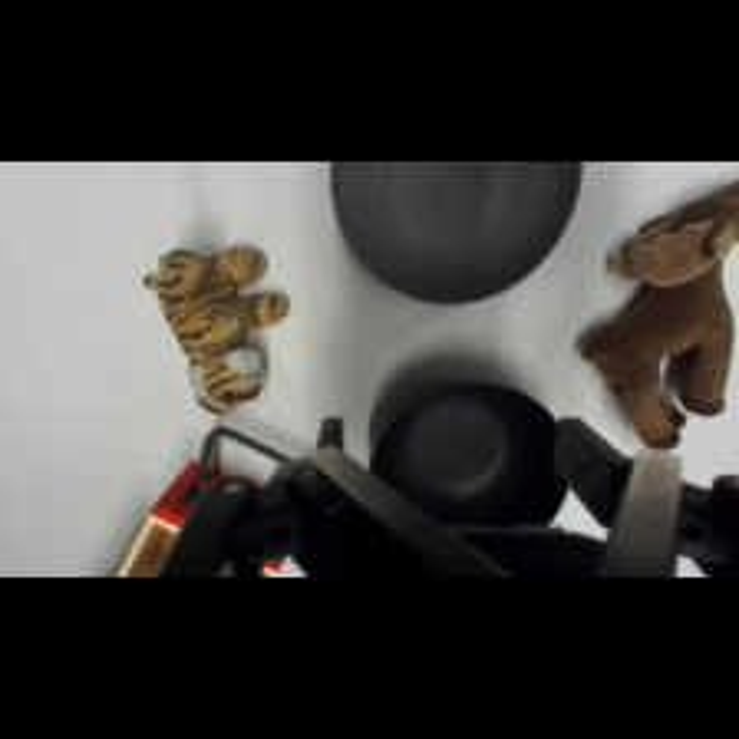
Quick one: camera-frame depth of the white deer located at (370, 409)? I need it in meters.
I can't tell, because I don't see any white deer.
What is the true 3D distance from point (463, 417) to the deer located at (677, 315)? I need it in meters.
I'd say 0.191 m.
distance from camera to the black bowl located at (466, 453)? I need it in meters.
Somewhere near 0.395 m.
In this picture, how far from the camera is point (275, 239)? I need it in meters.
Its depth is about 0.348 m.
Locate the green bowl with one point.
This photo doesn't show any green bowl.
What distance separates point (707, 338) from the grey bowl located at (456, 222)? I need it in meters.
approx 0.220 m
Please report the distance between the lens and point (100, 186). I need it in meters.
Somewhere near 0.336 m.
